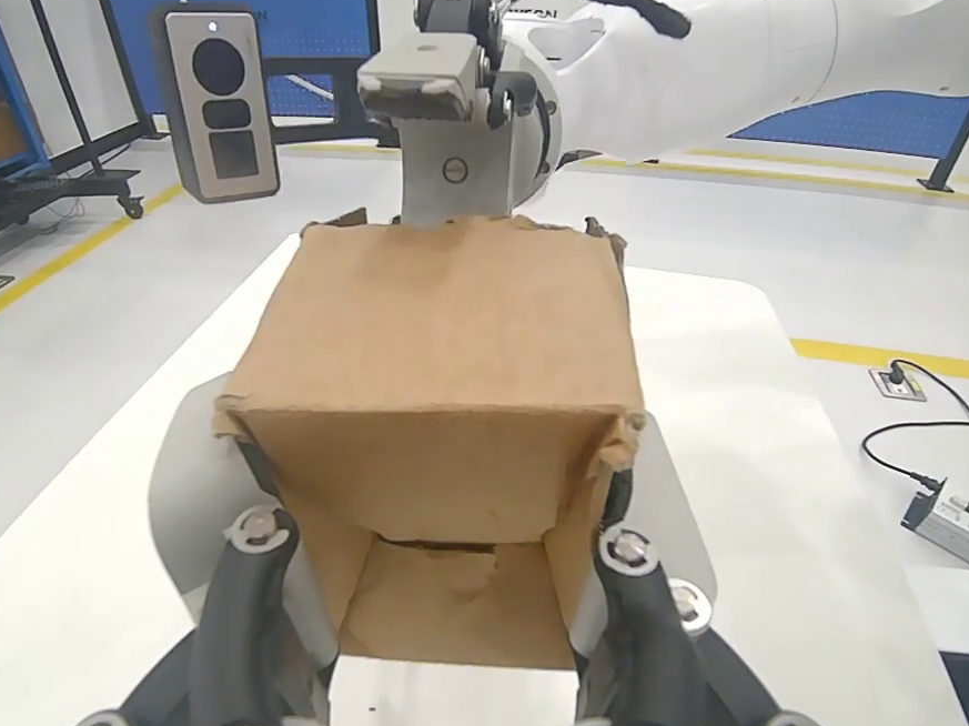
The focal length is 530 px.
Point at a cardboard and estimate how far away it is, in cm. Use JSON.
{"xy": [436, 395], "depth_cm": 9.0}
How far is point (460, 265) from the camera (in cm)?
11.6
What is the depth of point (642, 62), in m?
0.24
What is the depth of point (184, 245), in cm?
204.1
